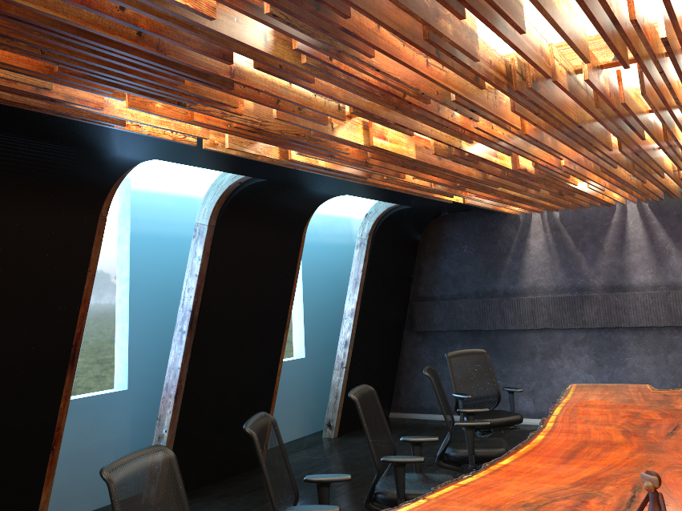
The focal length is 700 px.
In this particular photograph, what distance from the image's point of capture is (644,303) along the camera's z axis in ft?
31.4

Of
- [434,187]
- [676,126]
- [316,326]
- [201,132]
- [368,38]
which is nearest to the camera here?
[368,38]

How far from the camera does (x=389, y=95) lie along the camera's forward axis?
3.70 m

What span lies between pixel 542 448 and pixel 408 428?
5.64m

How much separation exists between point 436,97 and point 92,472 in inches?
214

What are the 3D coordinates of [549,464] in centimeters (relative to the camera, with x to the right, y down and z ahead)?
(129, 127, 461)

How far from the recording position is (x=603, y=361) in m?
9.87

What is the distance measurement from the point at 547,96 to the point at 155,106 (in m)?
2.18

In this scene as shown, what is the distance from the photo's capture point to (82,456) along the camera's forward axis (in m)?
7.15

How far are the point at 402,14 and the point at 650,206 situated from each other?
7846 mm

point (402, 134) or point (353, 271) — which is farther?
point (353, 271)

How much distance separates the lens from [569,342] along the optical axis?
1010 centimetres

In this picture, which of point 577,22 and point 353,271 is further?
point 353,271

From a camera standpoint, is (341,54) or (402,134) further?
(402,134)

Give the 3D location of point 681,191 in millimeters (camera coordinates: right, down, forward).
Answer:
(4533, -854, 9337)

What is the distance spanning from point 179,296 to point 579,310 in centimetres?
545

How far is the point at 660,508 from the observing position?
3.34m

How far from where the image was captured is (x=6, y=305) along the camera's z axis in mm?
5353

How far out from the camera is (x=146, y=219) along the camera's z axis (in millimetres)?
7952

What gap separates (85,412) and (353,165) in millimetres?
3771

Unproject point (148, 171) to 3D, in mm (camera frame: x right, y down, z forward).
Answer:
(-2204, -962, 8006)

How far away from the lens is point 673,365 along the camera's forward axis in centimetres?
943

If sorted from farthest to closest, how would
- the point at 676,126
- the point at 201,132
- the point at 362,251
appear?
1. the point at 362,251
2. the point at 676,126
3. the point at 201,132
